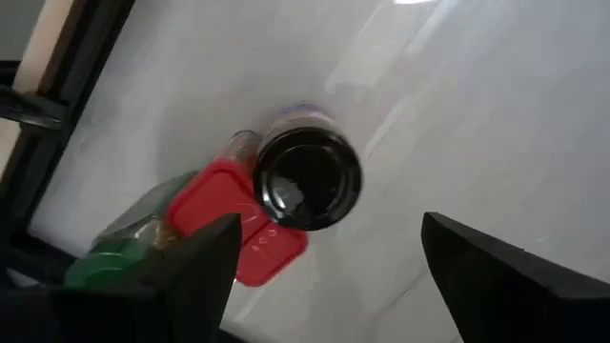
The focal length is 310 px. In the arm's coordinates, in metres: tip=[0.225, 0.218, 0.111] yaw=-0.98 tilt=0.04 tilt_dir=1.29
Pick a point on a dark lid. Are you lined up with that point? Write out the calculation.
Dark lid: pixel (310, 181)
Spot straight below the gripper: (331, 196)
Gap right in the image ≈ -0.010 m
Gap up in the image ≈ 0.007 m
Image right, in the arm's axes = (cos(yaw), sin(yaw)) = (cos(-0.98), sin(-0.98)) = (0.557, -0.830)
Image up, in the arm's axes = (-sin(yaw), cos(yaw)) = (0.830, 0.557)
Move = gap right × image right + gap up × image up = -0.010 × (0.557, -0.830) + 0.007 × (0.830, 0.557) = (0.000, 0.012) m
Goal = tip + move = (0.225, 0.218) + (0.000, 0.012) = (0.225, 0.230) m
Distance to move = √(0.000² + 0.012²) = 0.012 m
Lined up (within 0.02 m)? 0.012 < 0.02, so yes
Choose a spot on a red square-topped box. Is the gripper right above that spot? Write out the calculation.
Red square-topped box: pixel (212, 198)
Spot straight below the gripper: (331, 196)
Gap right in the image ≈ -0.056 m
Gap up in the image ≈ -0.003 m
Image right, in the arm's axes = (cos(yaw), sin(yaw)) = (cos(-0.98), sin(-0.98)) = (0.557, -0.830)
Image up, in the arm's axes = (-sin(yaw), cos(yaw)) = (0.830, 0.557)
Move = gap right × image right + gap up × image up = -0.056 × (0.557, -0.830) + (-0.003) × (0.830, 0.557) = (-0.034, 0.045) m
Goal = tip + move = (0.225, 0.218) + (-0.034, 0.045) = (0.191, 0.263) m
Distance to move = √((-0.034)² + 0.045²) = 0.056 m
Lined up (within 0.02 m)? 0.056 ≥ 0.02, so no
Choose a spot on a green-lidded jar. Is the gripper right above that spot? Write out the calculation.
Green-lidded jar: pixel (106, 262)
Spot straight below the gripper: (331, 196)
Gap right in the image ≈ -0.096 m
Gap up in the image ≈ -0.022 m
Image right, in the arm's axes = (cos(yaw), sin(yaw)) = (cos(-0.98), sin(-0.98)) = (0.557, -0.830)
Image up, in the arm's axes = (-sin(yaw), cos(yaw)) = (0.830, 0.557)
Move = gap right × image right + gap up × image up = -0.096 × (0.557, -0.830) + (-0.022) × (0.830, 0.557) = (-0.072, 0.067) m
Goal = tip + move = (0.225, 0.218) + (-0.072, 0.067) = (0.153, 0.285) m
Distance to move = √((-0.072)² + 0.067²) = 0.098 m
Lined up (within 0.02 m)? 0.098 ≥ 0.02, so no
